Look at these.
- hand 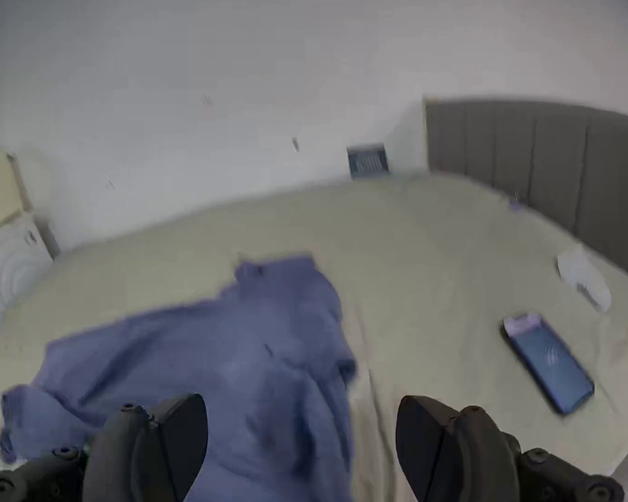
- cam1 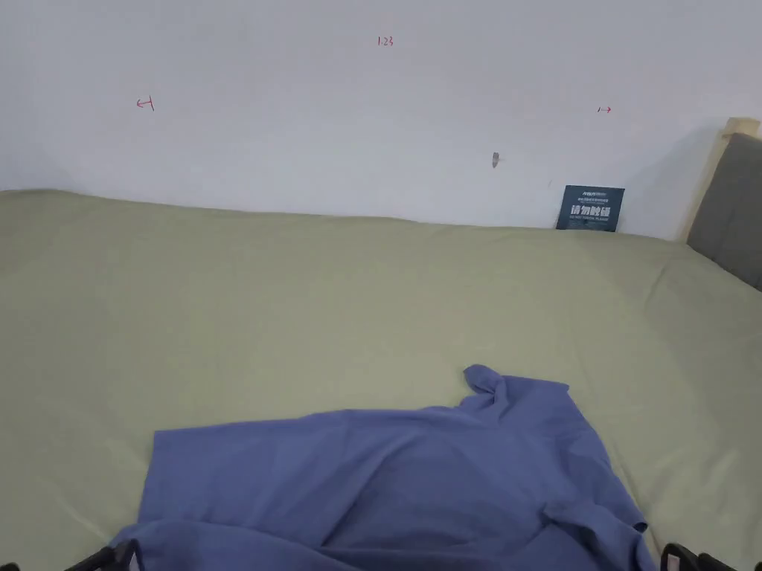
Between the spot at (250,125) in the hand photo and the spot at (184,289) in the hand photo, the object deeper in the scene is the spot at (250,125) in the hand photo.
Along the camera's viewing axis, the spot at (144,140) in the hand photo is 1.019m out.
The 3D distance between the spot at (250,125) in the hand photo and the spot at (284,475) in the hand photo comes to 1.185m.
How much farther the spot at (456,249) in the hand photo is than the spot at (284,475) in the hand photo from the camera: 0.278m.
